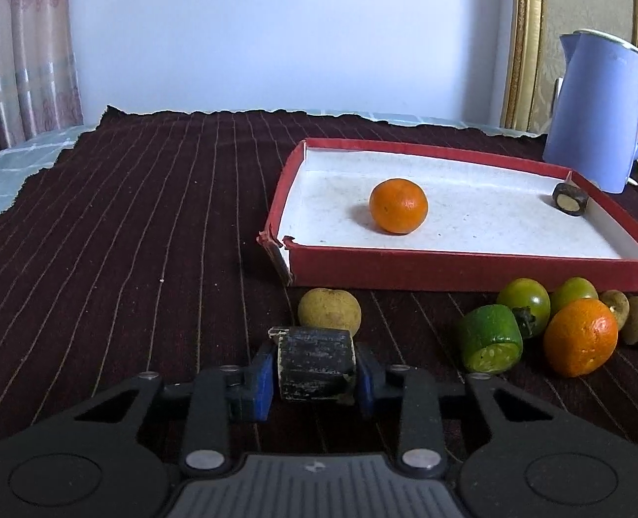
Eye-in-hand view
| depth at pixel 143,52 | 83.7 centimeters. |
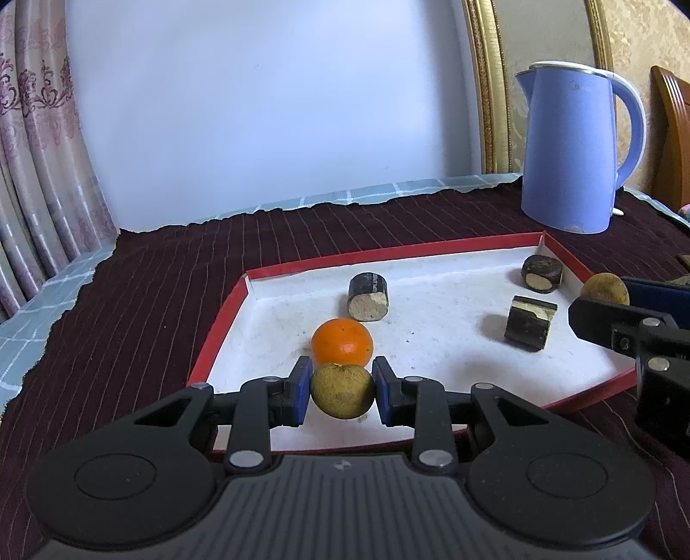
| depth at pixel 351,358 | 21.2 centimeters. |
